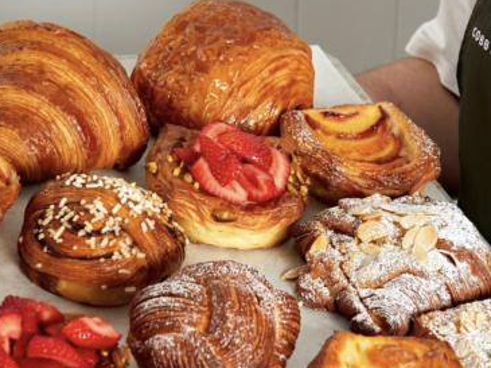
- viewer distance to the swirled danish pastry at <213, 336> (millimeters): 690
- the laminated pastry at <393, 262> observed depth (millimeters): 786
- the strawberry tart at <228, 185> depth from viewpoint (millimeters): 807
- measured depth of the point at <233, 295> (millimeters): 708
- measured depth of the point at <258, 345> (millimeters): 695
